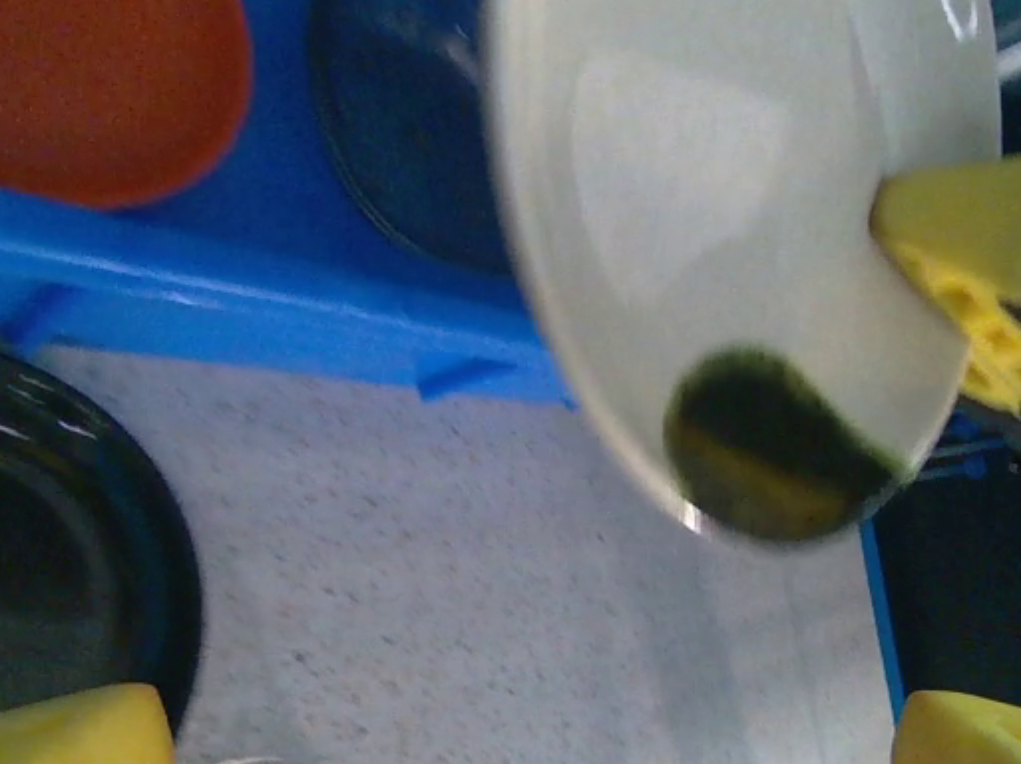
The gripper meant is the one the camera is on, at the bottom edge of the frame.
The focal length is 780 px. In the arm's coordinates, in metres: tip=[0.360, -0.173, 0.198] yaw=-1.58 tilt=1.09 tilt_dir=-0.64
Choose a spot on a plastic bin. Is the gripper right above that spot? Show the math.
Plastic bin: at (259, 267)
Going straight down, the gripper lands at: (28, 716)
Error right in the image ~ 0.000 m
Error up in the image ~ 0.100 m
Image right, in the arm's axes = (cos(yaw), sin(yaw)) = (cos(-1.58), sin(-1.58)) = (-0.009, -1.000)
Image up, in the arm's axes = (-sin(yaw), cos(yaw)) = (1.000, -0.009)
Move = error right * image right + error up * image up = 0.000 * (-0.009, -1.000) + 0.100 * (1.000, -0.009) = (0.100, -0.001) m
Target = tip + move = (0.360, -0.173) + (0.100, -0.001) = (0.460, -0.174) m
Distance to move = sqrt(0.100**2 + (-0.001)**2) = 0.100 m
Lined up (within 0.02 m)? 0.100 >= 0.02, so no
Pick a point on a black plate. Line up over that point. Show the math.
Black plate: at (36, 556)
Going straight down, the gripper lands at: (28, 716)
Error right in the image ~ -0.007 m
Error up in the image ~ 0.043 m
Image right, in the arm's axes = (cos(yaw), sin(yaw)) = (cos(-1.58), sin(-1.58)) = (-0.009, -1.000)
Image up, in the arm's axes = (-sin(yaw), cos(yaw)) = (1.000, -0.009)
Move = error right * image right + error up * image up = -0.007 * (-0.009, -1.000) + 0.043 * (1.000, -0.009) = (0.043, 0.007) m
Target = tip + move = (0.360, -0.173) + (0.043, 0.007) = (0.403, -0.166) m
Distance to move = sqrt(0.043**2 + 0.007**2) = 0.044 m
Lined up already (within 0.02 m)? 0.044 >= 0.02, so no
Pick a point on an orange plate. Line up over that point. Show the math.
Orange plate: at (76, 88)
Going straight down, the gripper lands at: (28, 716)
Error right in the image ~ -0.029 m (measured parallel to the ground, though from here the point appears right of the landing spot)
Error up in the image ~ 0.182 m
Image right, in the arm's axes = (cos(yaw), sin(yaw)) = (cos(-1.58), sin(-1.58)) = (-0.009, -1.000)
Image up, in the arm's axes = (-sin(yaw), cos(yaw)) = (1.000, -0.009)
Move = error right * image right + error up * image up = -0.029 * (-0.009, -1.000) + 0.182 * (1.000, -0.009) = (0.182, 0.027) m
Target = tip + move = (0.360, -0.173) + (0.182, 0.027) = (0.542, -0.146) m
Distance to move = sqrt(0.182**2 + 0.027**2) = 0.184 m
Lined up already (within 0.02 m)? 0.184 >= 0.02, so no
